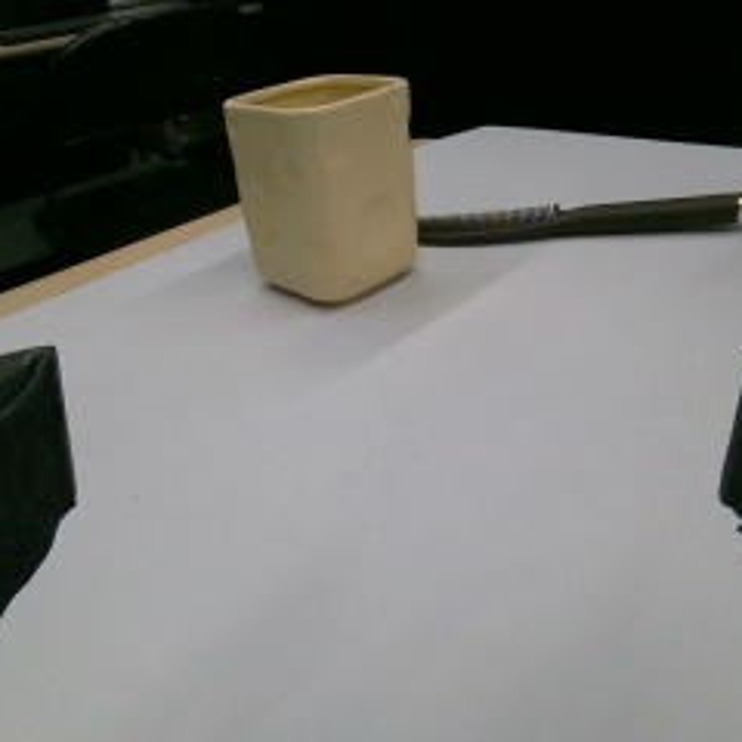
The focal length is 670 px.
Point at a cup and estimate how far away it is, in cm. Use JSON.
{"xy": [319, 140], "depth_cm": 33.2}
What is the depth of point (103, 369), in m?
0.355
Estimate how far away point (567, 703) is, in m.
0.177
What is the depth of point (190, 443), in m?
0.292
